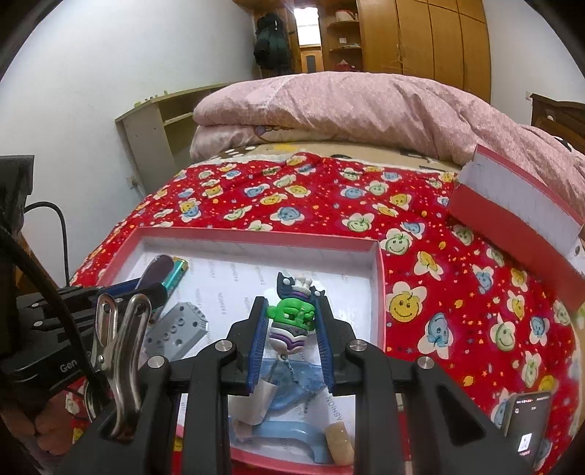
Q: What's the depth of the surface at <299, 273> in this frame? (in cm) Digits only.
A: 20.4
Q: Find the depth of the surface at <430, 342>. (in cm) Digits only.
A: 13.8
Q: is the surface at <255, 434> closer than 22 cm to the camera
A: Yes
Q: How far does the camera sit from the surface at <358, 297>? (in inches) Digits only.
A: 7.1
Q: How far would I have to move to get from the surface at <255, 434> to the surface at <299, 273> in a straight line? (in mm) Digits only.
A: 141
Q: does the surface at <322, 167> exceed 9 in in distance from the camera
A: Yes
